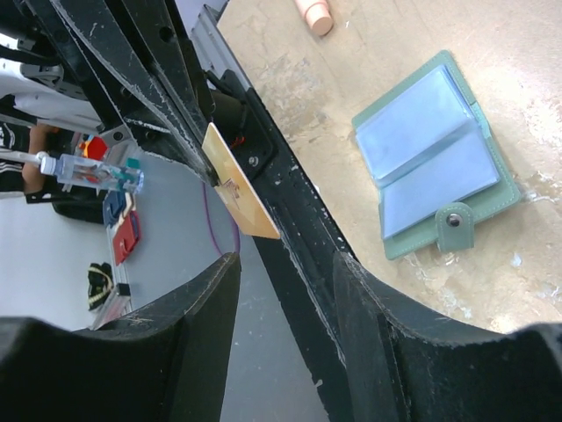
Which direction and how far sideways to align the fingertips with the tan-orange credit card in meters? 0.024 to the left
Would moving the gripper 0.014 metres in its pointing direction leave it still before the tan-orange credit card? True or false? True.
